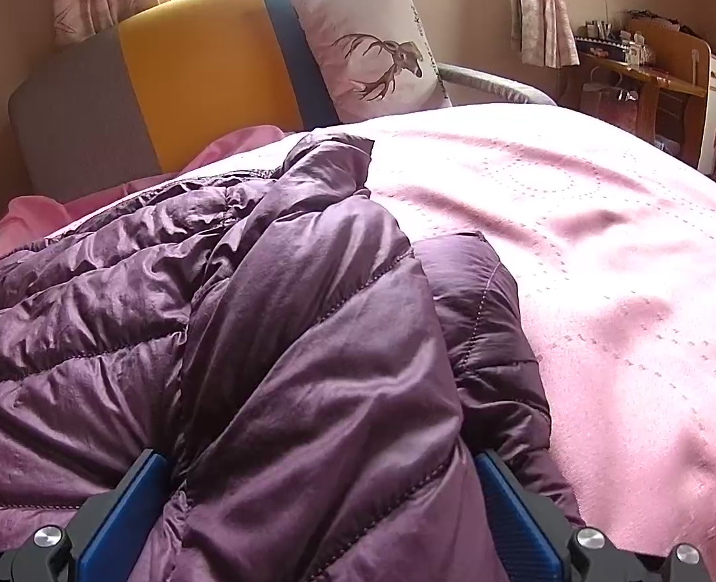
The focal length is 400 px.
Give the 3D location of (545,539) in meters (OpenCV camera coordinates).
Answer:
(0.040, 0.048, 0.063)

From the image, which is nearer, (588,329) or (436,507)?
(436,507)

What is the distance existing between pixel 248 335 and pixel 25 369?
9.5cm

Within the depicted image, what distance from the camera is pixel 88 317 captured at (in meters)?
0.122

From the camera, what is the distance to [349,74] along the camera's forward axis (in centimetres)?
88.3

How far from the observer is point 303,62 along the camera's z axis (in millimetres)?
914

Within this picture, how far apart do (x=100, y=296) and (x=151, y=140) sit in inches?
37.65

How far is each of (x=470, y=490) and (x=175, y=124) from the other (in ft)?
3.484

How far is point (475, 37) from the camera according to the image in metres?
1.269

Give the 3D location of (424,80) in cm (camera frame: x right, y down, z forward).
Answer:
(18.3, -55.2, 92.6)

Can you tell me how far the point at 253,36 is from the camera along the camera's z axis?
2.843 ft

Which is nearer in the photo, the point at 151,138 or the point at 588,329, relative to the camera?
the point at 588,329

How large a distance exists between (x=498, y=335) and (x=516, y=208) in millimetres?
192

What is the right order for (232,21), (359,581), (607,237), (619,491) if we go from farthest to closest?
(232,21), (607,237), (619,491), (359,581)

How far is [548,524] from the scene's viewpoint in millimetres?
67

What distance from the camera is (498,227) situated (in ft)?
0.851

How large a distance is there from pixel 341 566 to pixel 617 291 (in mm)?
209

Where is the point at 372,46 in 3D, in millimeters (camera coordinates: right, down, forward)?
(52, -613, 855)

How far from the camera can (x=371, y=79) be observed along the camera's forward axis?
886mm

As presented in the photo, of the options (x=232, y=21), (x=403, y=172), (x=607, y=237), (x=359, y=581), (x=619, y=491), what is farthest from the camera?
(x=232, y=21)

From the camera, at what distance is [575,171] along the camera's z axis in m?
0.314

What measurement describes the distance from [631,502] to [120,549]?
0.530 ft

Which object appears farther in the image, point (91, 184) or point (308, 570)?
point (91, 184)
